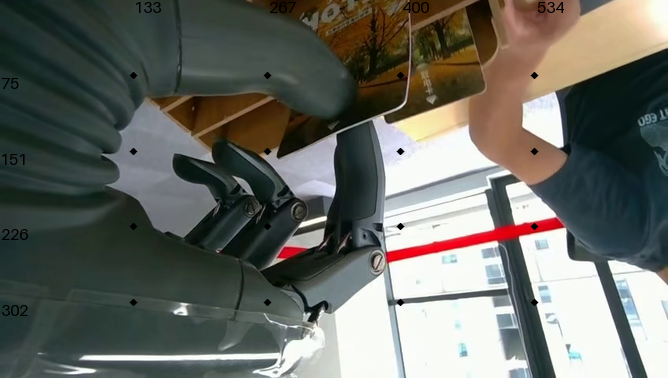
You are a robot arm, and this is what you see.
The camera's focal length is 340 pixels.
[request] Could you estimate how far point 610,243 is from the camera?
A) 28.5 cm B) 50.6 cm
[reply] B
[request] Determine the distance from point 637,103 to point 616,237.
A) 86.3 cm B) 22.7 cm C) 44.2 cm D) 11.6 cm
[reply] B
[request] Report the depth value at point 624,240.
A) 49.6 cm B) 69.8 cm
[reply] A
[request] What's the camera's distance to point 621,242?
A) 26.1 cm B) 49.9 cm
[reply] B
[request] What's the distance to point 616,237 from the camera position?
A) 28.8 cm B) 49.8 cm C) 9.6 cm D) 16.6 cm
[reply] B
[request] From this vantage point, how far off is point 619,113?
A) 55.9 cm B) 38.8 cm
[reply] A
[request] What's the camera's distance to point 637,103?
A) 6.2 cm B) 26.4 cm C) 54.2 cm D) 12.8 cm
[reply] C
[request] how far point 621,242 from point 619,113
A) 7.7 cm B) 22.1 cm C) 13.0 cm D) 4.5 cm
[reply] B
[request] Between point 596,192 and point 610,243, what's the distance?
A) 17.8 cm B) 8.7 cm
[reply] B
